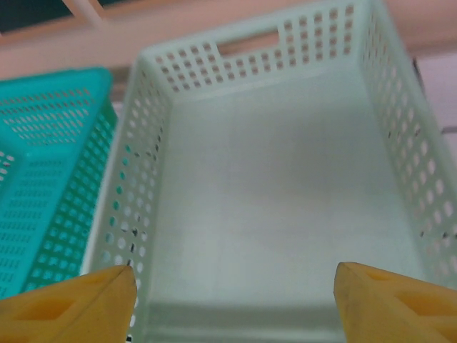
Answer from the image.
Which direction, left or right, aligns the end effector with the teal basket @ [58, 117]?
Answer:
To line up with the teal basket @ [58, 117], the gripper must shift left.
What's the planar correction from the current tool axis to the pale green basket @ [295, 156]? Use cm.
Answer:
In the gripper's own frame, pointing the fingers straight at the pale green basket @ [295, 156] calls for a shift of 6.6 centimetres right and 4.0 centimetres down.
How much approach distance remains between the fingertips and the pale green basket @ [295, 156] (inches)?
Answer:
Along the tool axis, the pale green basket @ [295, 156] sits beyond the tool tip by 7.8 inches.
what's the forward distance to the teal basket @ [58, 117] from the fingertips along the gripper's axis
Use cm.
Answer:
Depth-wise, along the approach, the teal basket @ [58, 117] lies in front of the fingers by 27.5 centimetres.
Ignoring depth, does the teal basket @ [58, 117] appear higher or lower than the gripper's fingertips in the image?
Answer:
In the image, the teal basket @ [58, 117] appears higher than the gripper's fingertips.
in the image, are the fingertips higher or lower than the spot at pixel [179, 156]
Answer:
The fingertips are lower in the image.
